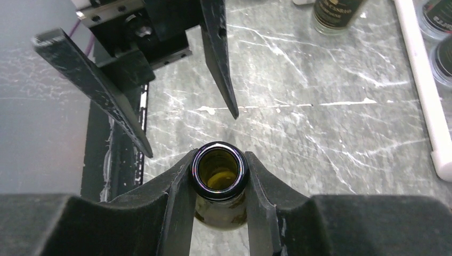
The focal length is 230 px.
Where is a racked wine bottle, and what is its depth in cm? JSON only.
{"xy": [220, 174], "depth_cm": 13.1}
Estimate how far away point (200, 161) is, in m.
0.112
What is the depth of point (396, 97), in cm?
41.6
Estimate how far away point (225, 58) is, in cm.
20.9
